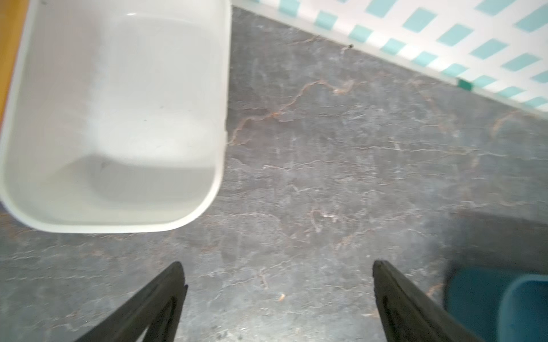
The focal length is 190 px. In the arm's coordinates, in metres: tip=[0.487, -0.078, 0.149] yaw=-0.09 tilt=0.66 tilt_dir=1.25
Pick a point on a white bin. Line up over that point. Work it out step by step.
White bin: pixel (113, 139)
Where the gripper would land: (256, 232)
Offset right in the image: about -0.164 m
Offset up in the image: about 0.099 m
Image right, in the arm's axes = (cos(yaw), sin(yaw)) = (cos(-0.09), sin(-0.09)) = (0.996, -0.090)
Image up, in the arm's axes = (-sin(yaw), cos(yaw)) = (0.090, 0.996)
Move = offset right * image right + offset up * image up = -0.164 * (0.996, -0.090) + 0.099 * (0.090, 0.996) = (-0.154, 0.113) m
New position = tip + move = (0.487, -0.078) + (-0.154, 0.113) = (0.333, 0.035) m
Distance to move = sqrt((-0.154)^2 + 0.113^2) = 0.191 m
Lined up already (within 0.02 m)? 0.191 >= 0.02, so no
